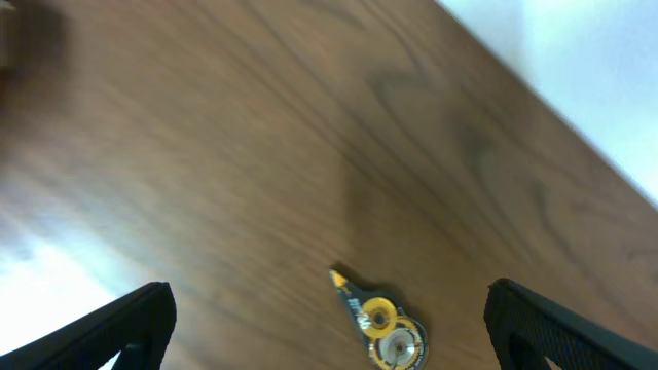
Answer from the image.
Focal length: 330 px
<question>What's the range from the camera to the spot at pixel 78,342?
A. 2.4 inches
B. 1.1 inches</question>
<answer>A</answer>
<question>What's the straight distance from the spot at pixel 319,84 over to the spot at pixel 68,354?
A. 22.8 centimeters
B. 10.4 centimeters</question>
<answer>A</answer>
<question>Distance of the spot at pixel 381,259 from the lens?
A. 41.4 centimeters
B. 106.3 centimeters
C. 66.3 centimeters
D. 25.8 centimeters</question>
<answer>D</answer>
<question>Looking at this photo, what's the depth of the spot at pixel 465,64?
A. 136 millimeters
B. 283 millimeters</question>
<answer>B</answer>
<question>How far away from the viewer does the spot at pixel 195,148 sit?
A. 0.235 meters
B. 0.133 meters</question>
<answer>A</answer>
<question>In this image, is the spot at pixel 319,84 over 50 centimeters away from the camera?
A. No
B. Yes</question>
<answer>A</answer>
